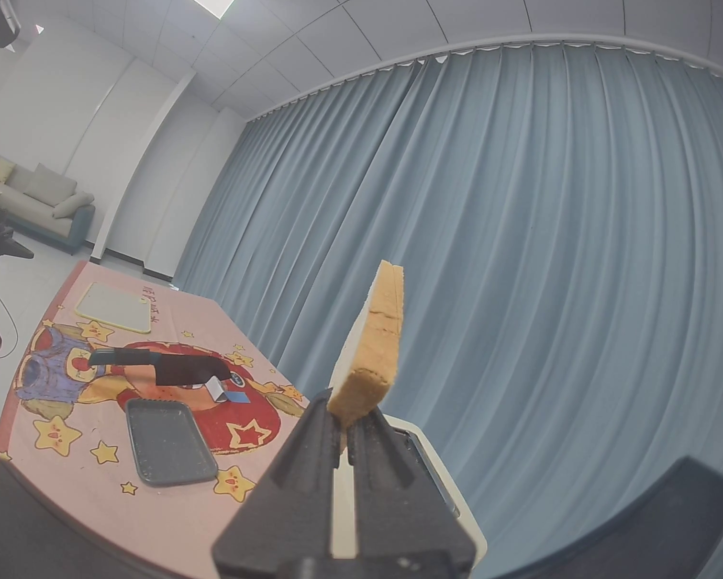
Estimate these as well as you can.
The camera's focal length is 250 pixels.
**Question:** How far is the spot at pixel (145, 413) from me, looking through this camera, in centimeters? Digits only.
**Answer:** 27.6

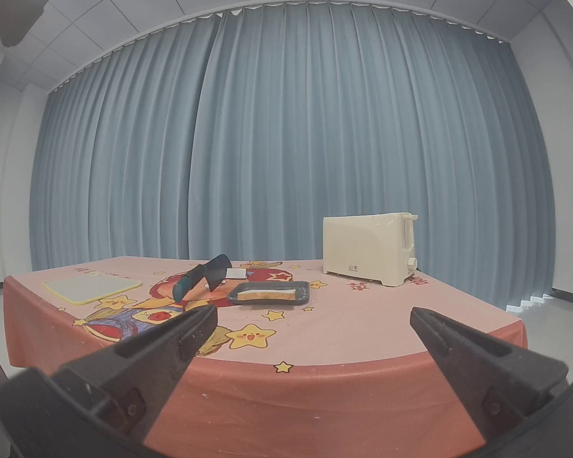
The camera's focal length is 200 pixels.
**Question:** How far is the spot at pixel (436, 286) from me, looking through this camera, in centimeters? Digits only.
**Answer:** 35.4

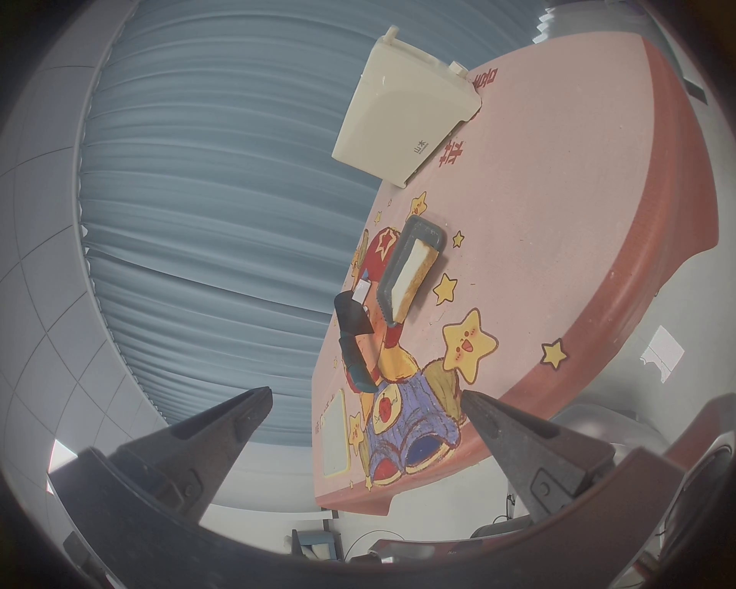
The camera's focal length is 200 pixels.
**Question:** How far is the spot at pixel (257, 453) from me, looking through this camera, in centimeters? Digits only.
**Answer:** 246.5

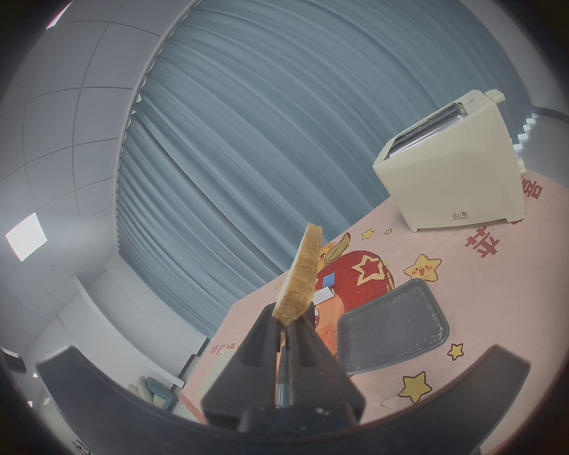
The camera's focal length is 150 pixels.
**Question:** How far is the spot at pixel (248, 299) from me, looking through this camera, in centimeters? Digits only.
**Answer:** 71.5

